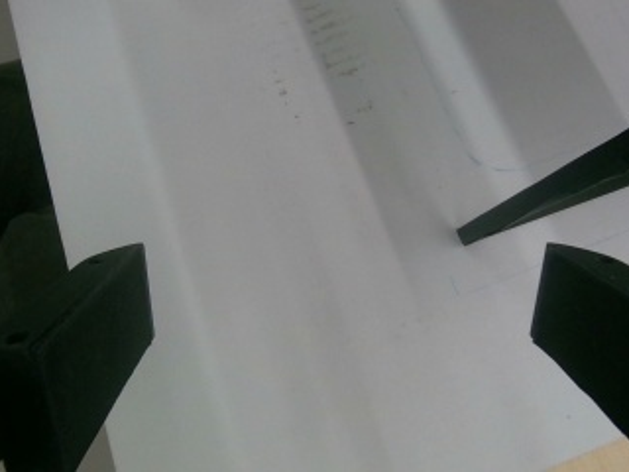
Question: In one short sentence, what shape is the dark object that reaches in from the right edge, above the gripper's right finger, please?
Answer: It is long and narrow, tapering toward a blunt tip.

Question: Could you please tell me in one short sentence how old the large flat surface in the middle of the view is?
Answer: I'm sorry, but its age can't be told from this photo.

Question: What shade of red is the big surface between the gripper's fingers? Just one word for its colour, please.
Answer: White

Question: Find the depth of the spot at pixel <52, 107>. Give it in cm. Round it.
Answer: 33

